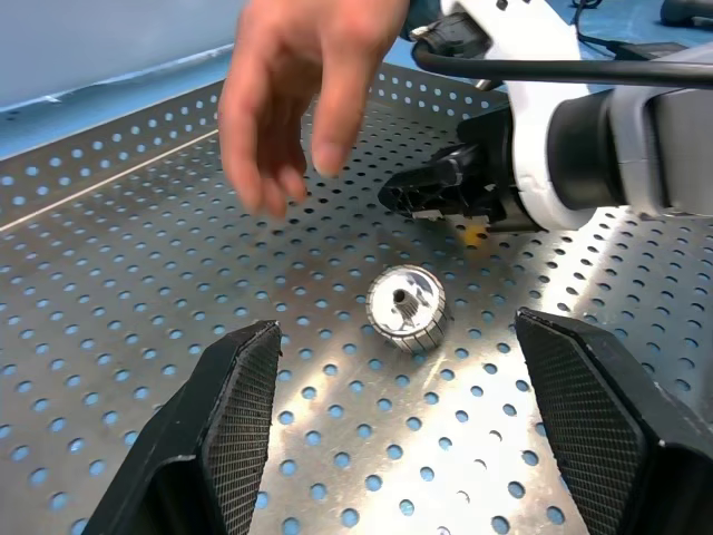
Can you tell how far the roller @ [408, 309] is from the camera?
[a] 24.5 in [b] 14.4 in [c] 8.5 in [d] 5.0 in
c
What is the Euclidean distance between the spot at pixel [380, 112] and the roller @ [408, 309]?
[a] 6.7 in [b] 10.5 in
b
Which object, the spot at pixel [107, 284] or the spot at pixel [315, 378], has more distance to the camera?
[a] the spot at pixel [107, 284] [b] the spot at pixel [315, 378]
a
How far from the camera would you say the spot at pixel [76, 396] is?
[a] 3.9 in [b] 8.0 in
b
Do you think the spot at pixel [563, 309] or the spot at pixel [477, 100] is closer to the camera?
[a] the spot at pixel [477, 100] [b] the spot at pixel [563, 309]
b
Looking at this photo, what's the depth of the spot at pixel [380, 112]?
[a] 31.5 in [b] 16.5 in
b
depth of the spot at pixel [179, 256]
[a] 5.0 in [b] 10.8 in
b
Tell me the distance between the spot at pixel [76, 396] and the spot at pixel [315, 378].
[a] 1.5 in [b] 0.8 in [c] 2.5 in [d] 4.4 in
d
